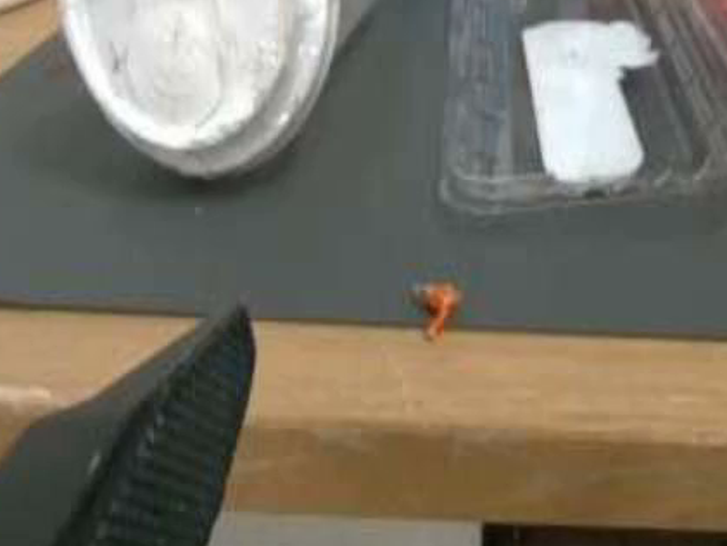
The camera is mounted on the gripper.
Question: Pick the farther one: the point at (273, 201) or the point at (14, 35).
Answer: The point at (14, 35).

Question: What distance separates the point at (211, 488) from the camera? A rough figure will do.
Answer: 109 mm.

Question: Which has the lower depth value, the point at (277, 361) or the point at (45, 144)?
Answer: The point at (277, 361).

Question: Now find how far the point at (240, 384) is from the point at (273, 201). A rough figure will do.
Answer: 165 mm.

Question: How distant is the point at (434, 114) from the point at (277, 361)? A rough figure will do.
Answer: 130 mm.

Question: Taking the point at (240, 384) as the reference, how far behind it is the point at (434, 114) in depth? A rough figure will do.
Answer: 207 mm.

Question: Work out how far the point at (211, 488) is from the point at (45, 144). A rough figure will do.
Answer: 238 mm.

